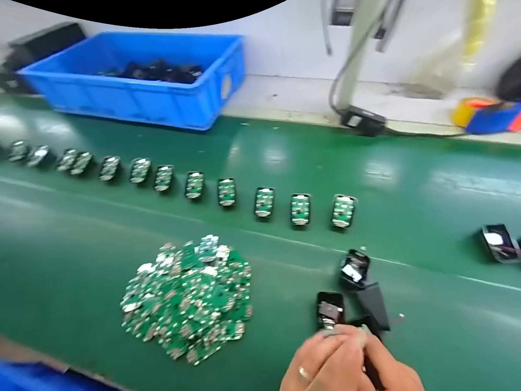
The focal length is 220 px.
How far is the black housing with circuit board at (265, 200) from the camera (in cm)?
49.1
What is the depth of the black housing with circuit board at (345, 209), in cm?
46.7
